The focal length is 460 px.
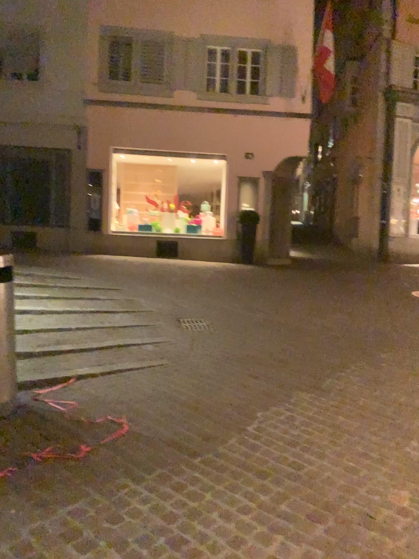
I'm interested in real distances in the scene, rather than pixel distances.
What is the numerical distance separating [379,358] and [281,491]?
8.32ft

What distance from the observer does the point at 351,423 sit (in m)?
3.37

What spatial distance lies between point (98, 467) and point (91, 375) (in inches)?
57.3

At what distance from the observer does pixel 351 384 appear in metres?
4.09

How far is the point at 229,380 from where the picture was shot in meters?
4.19

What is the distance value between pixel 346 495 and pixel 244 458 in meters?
0.65

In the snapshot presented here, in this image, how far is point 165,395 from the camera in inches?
151

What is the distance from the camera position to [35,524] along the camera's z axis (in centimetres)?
233

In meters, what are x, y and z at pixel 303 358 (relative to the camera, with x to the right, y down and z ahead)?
(0.97, 0.87, 4.75)

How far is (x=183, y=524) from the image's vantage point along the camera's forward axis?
2.31m

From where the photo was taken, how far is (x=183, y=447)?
3037mm

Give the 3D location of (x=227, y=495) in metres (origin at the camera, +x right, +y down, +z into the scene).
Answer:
(0.10, 1.21, 2.53)

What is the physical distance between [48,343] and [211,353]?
1682 millimetres

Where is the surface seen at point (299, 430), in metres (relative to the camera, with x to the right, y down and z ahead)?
(0.64, 1.10, 3.27)

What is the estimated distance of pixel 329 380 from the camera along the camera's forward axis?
4.18 m

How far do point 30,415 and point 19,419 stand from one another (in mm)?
83

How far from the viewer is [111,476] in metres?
2.72
